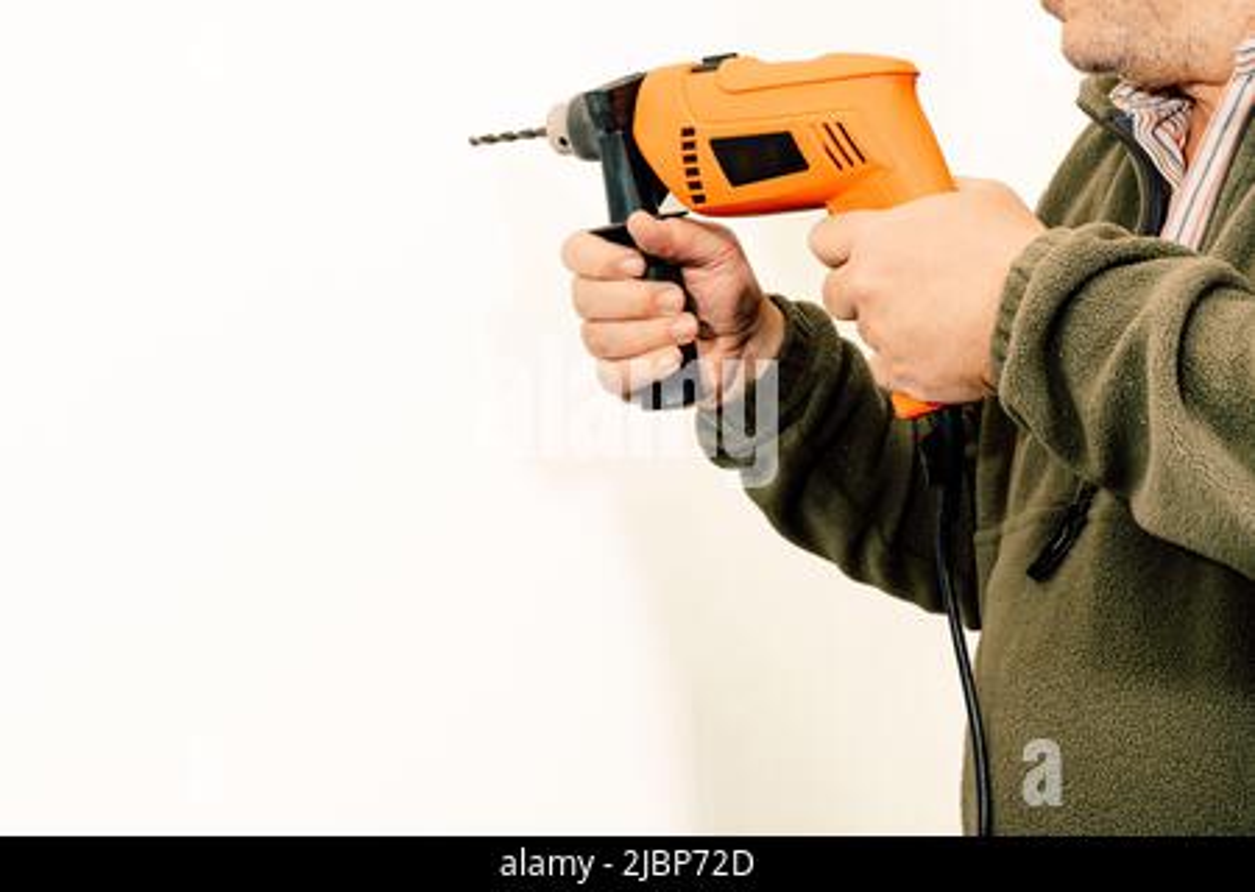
As for the black power cord and the spot at pixel (1234, 528), the farther away is the black power cord.
Subtracting the depth of the spot at pixel (230, 45) from that of the spot at pixel (977, 87) gives 0.42 metres.
The straight-line distance between the black power cord at (944, 553) and the spot at pixel (977, 87) is 0.58 metres.
The spot at pixel (497, 597) is at a depth of 1.65 metres.
